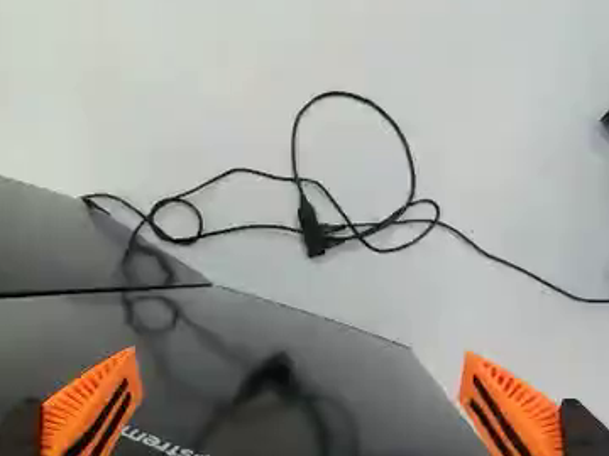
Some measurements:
Tell me the distance between the spot at (268, 210) and the spot at (420, 98).
A) 10.3 in
B) 28.2 in
C) 17.1 in

C

Depth to the spot at (577, 264), please.
A) 20.1 in
B) 34.8 in
C) 11.7 in

B

Depth to the spot at (513, 48), please.
A) 37.8 in
B) 70.7 in

A

Check the photo: how much farther is the spot at (129, 174) than the spot at (576, 446)?
A) 18.4 in
B) 35.5 in
C) 9.5 in
D) 4.9 in

B

Give me the range from the camera to the spot at (420, 98).
A) 38.1 in
B) 137.6 in
C) 261.6 in
D) 72.4 in

A

how far the spot at (129, 174) from the spot at (576, 446)
A) 67.5 in
B) 41.7 in

B

Let me check the distance from the spot at (513, 48) to the spot at (577, 264).
A) 37.6 in
B) 19.9 in

B

